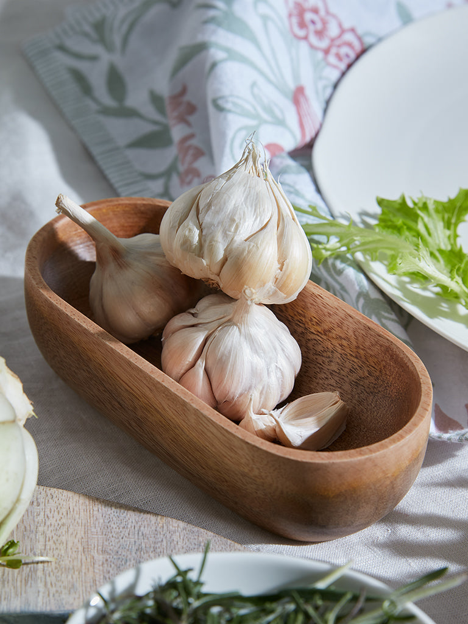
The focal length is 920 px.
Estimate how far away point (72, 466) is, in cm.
38.2
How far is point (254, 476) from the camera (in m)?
0.33
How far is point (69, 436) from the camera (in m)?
0.40
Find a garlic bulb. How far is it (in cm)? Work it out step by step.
Position in the image: (239, 234)
Edges: (181, 195), (306, 281)
Size in the image = sqrt((306 - 181)^2 + (281 - 195)^2) = 152 px
Actual size: about 5.9 cm
Depth = focal length * actual size / size in the image = 920 * 5.9 / 152 = 35.7 cm
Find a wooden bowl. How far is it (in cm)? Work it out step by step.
Position in the image: (211, 435)
Edges: (24, 285), (414, 478)
Size in the image = sqrt((414 - 24)^2 + (478 - 285)^2) = 435 px
Actual size: about 16.8 cm
Depth = focal length * actual size / size in the image = 920 * 16.8 / 435 = 35.5 cm
